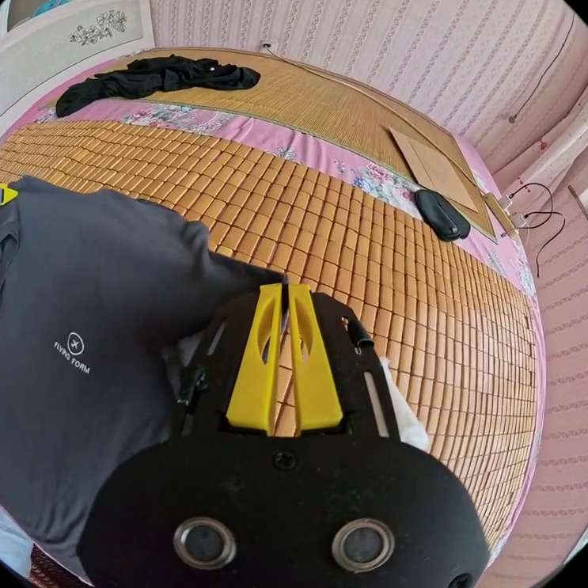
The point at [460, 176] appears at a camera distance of 0.658 m.
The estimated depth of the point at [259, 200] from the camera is 0.351 m.
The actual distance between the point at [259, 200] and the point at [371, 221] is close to 0.213 m.
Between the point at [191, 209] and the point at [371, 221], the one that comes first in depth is the point at [191, 209].
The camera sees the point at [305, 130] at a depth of 0.478 m.
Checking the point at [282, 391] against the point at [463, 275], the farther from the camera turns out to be the point at [463, 275].
